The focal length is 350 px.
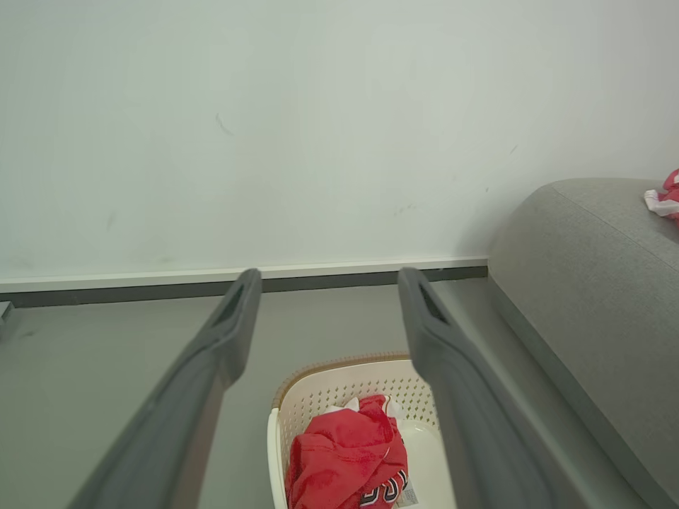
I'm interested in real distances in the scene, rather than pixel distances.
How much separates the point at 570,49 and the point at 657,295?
18.48 inches

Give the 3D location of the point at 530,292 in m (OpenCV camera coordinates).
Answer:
(0.350, 0.070, 0.638)

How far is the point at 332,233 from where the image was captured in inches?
28.72

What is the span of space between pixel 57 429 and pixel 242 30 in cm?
63.9

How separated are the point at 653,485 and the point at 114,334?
0.883 m

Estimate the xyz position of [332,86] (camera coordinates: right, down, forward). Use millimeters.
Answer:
(-11, -272, 571)

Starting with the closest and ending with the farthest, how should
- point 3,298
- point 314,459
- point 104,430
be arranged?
point 314,459 < point 104,430 < point 3,298

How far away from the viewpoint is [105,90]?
48.5 centimetres

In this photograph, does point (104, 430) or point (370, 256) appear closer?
point (104, 430)

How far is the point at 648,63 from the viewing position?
69.9cm

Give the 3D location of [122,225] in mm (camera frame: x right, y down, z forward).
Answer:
(-382, -52, 593)

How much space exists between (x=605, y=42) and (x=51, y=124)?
95.5cm

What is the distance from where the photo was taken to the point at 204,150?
56.8cm

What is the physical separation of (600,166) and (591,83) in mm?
217

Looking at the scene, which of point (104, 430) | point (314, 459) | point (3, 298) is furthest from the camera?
point (3, 298)

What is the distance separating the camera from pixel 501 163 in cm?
74.2

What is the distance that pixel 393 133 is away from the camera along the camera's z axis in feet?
2.110

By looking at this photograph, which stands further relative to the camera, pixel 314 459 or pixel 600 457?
pixel 600 457

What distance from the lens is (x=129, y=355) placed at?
1.920 feet

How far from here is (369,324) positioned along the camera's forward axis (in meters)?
0.734

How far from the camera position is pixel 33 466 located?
1.362 feet

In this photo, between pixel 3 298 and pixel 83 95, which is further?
pixel 3 298

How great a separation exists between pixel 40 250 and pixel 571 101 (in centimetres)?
104.0
